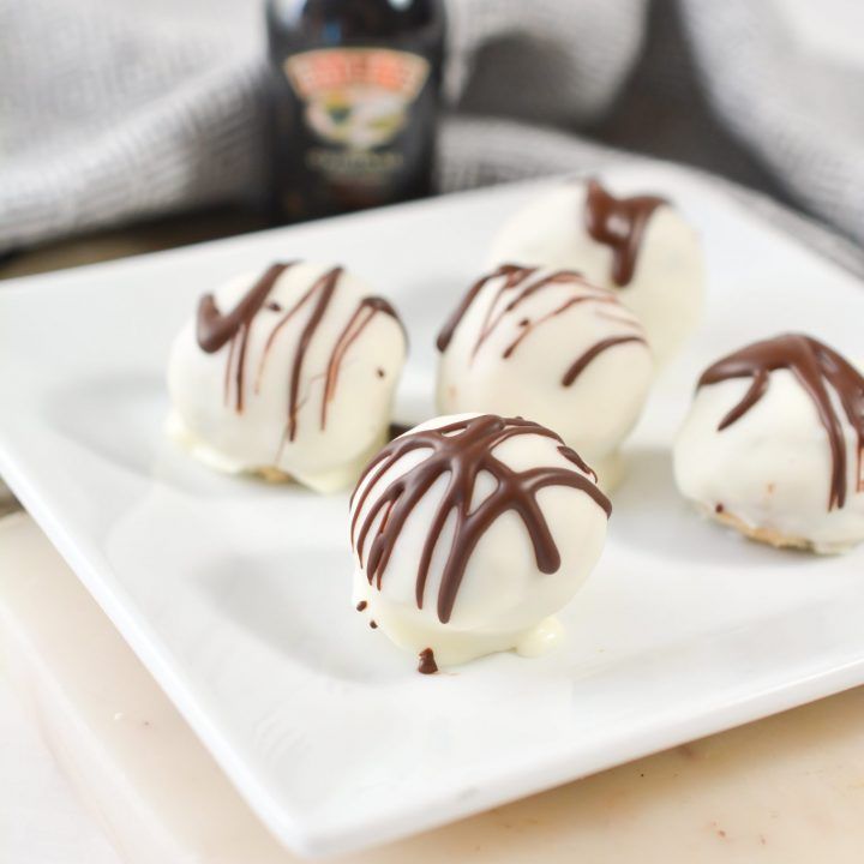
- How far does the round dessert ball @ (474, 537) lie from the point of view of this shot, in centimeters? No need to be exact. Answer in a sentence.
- Seen from the camera, the round dessert ball @ (474, 537) lies at a depth of 31 centimeters.
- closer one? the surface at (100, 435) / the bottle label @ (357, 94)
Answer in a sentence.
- Between the surface at (100, 435) and the bottle label @ (357, 94), the lens is nearest to the surface at (100, 435).
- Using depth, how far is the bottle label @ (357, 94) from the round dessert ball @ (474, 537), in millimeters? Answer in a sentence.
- The distance from the bottle label @ (357, 94) to the round dessert ball @ (474, 537) is 161 millimeters.
